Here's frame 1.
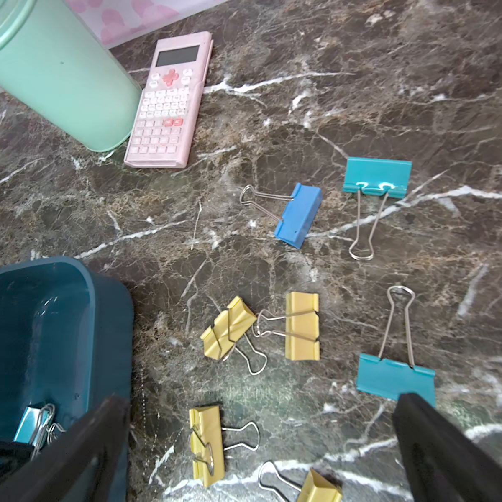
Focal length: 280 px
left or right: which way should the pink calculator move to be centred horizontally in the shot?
right
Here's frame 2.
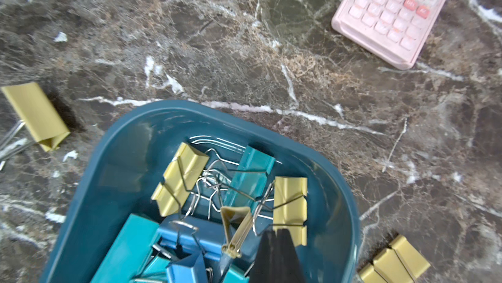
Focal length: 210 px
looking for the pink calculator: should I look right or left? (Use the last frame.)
right
